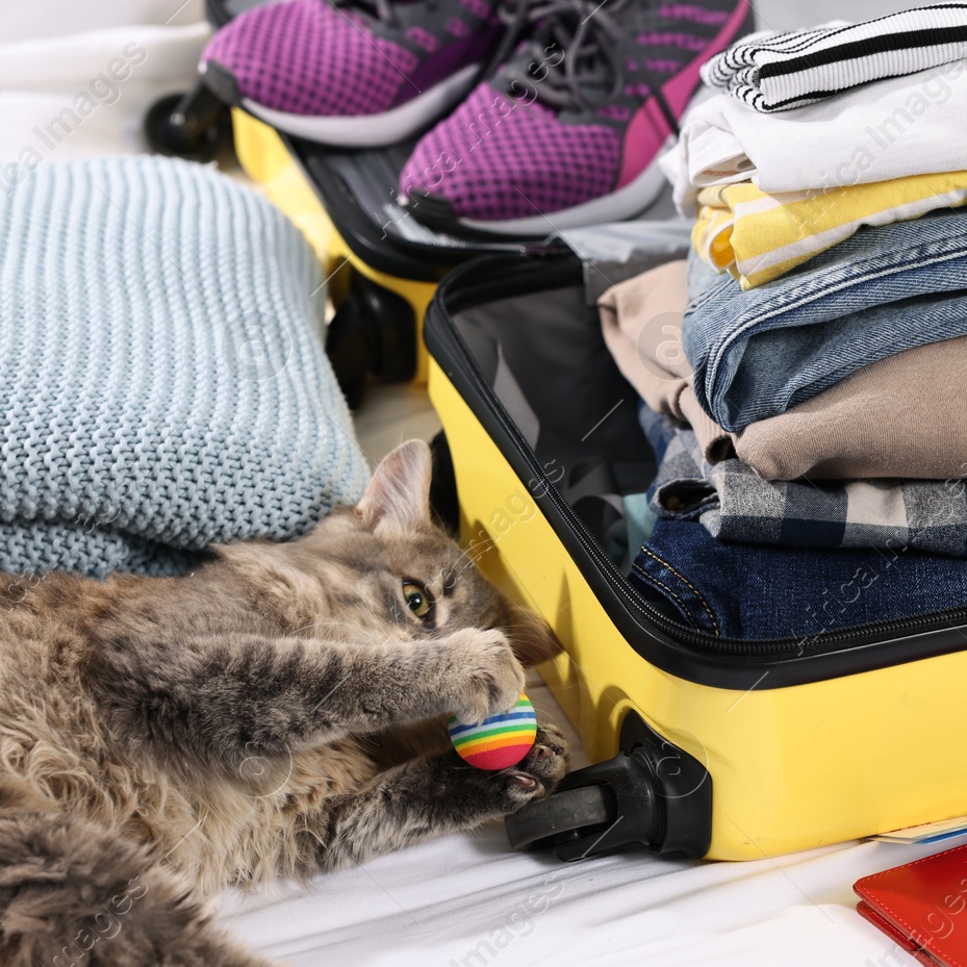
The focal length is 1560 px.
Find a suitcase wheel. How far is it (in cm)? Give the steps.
Location: (624, 803)
Edges: (506, 833), (711, 783)
Size in the image = √((711 - 506)² + (833 - 783)²) = 211 px
Actual size ≈ 9.2 cm
Depth = focal length × actual size / size in the image = 1560 × 9.2 / 211 = 68.0 cm
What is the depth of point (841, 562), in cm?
68.4
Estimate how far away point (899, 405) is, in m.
0.654
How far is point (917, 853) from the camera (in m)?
0.695
